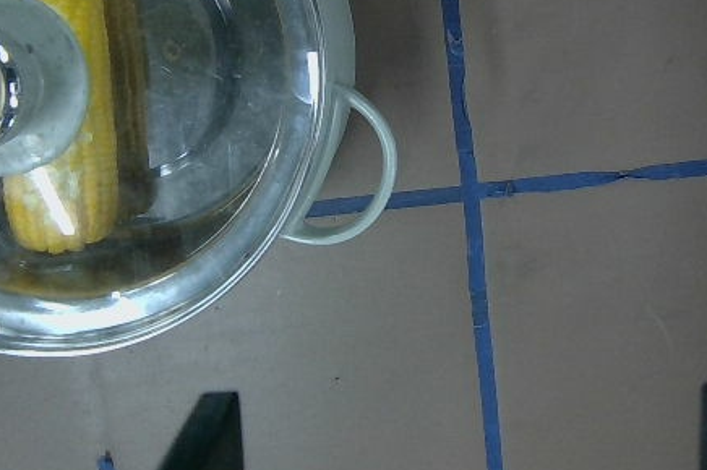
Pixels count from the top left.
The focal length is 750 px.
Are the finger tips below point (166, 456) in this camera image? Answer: no
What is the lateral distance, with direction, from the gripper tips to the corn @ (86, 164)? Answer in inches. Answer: left: 6.2 inches
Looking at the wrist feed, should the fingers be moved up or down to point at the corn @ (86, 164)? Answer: up
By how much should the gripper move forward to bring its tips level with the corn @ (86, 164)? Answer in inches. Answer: ~7.0 inches
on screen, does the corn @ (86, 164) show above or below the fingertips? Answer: above
